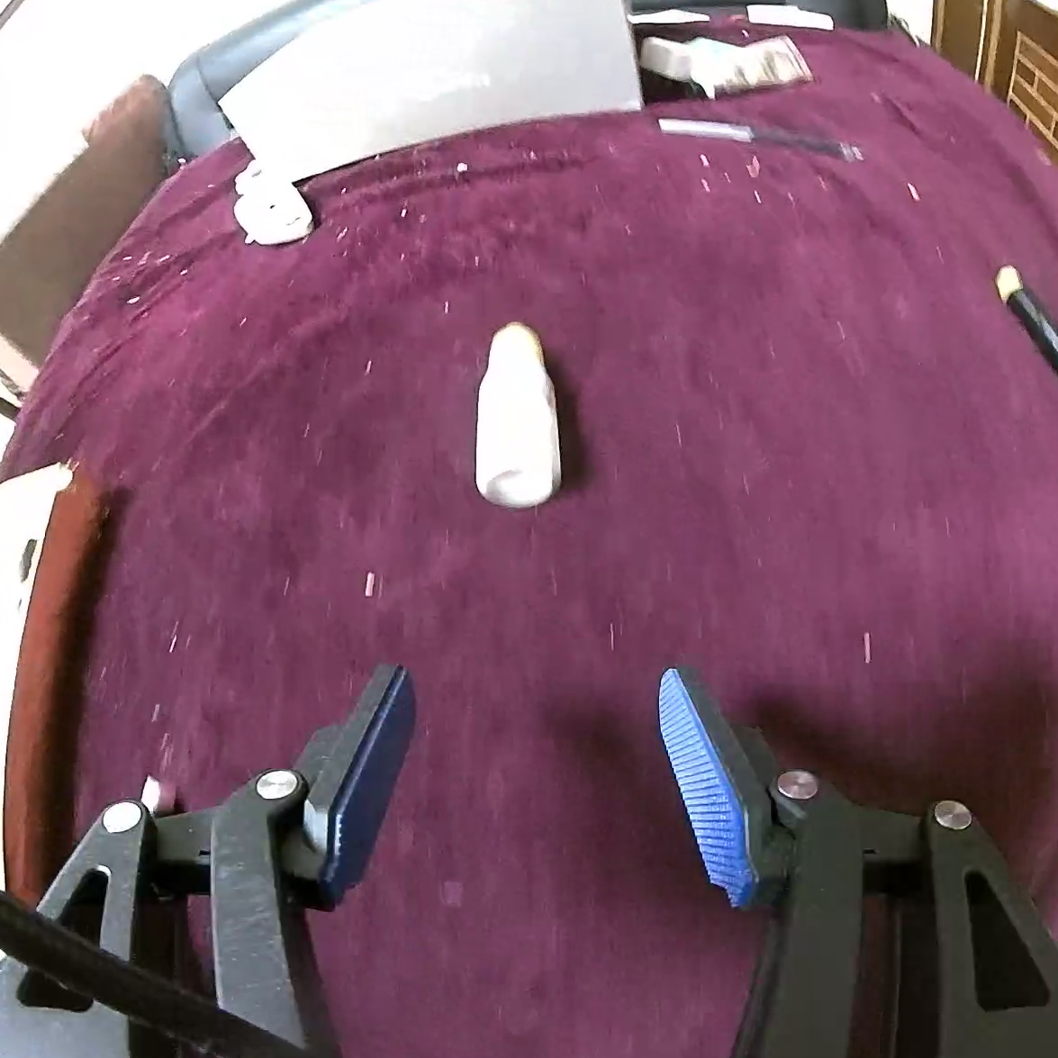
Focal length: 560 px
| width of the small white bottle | 1.0 inches. |
